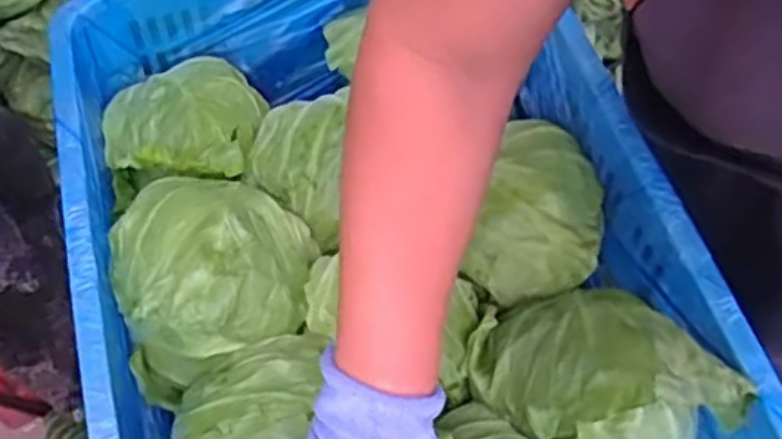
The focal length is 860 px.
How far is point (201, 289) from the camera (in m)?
0.62
